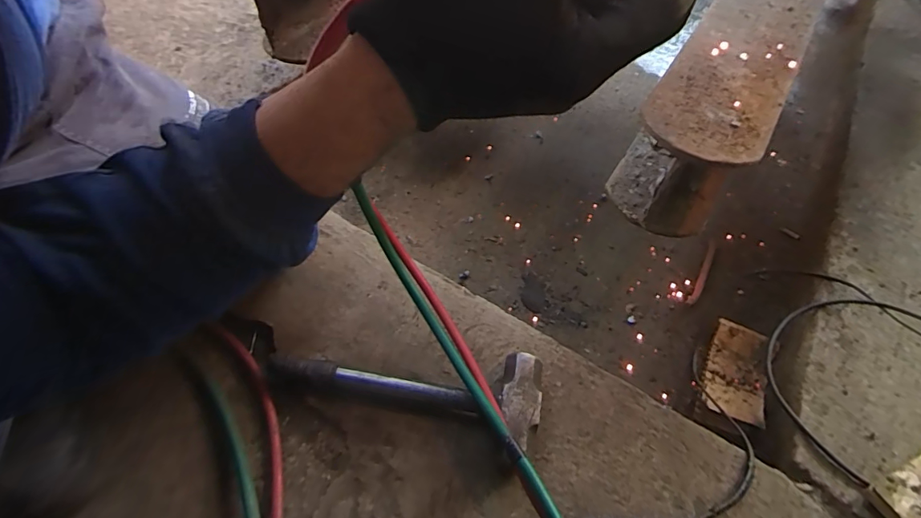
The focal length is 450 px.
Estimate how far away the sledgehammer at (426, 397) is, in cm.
54.1
